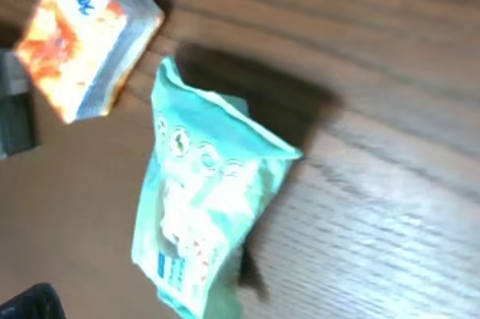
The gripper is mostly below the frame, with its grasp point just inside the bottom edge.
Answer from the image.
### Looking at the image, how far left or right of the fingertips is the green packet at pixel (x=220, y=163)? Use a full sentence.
To line the gripper up with the green packet at pixel (x=220, y=163), it needs to move 28 mm left.

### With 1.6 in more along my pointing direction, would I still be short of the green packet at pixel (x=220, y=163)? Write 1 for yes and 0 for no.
1

